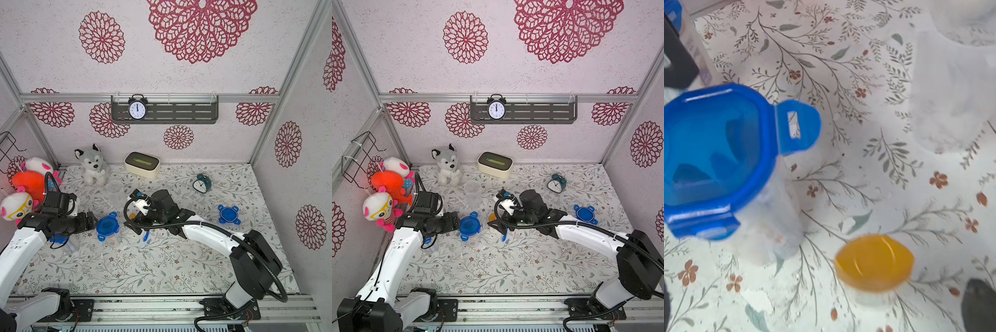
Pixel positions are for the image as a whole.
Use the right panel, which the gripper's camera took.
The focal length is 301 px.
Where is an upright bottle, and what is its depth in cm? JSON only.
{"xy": [873, 268], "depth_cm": 15.2}
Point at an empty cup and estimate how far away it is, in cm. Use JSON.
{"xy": [967, 59], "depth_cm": 20.0}
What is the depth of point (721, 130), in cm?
18.2
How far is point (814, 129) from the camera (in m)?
0.173
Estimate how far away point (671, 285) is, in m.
0.275
